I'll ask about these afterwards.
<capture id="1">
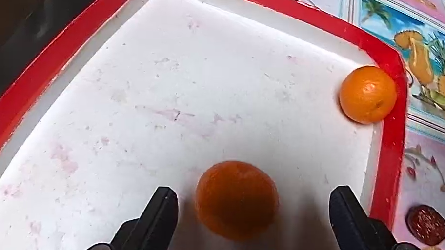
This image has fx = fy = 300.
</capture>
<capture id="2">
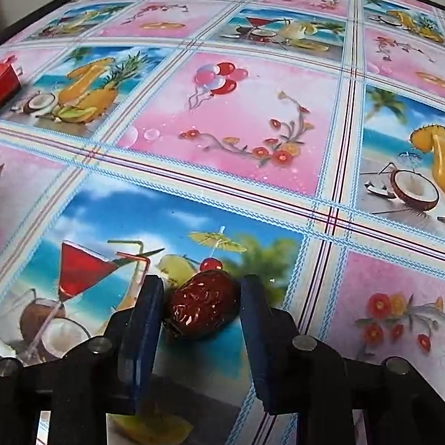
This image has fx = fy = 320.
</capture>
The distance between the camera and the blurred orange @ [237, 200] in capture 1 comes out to 117 millimeters.
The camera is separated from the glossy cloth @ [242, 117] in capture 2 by 197 millimeters.
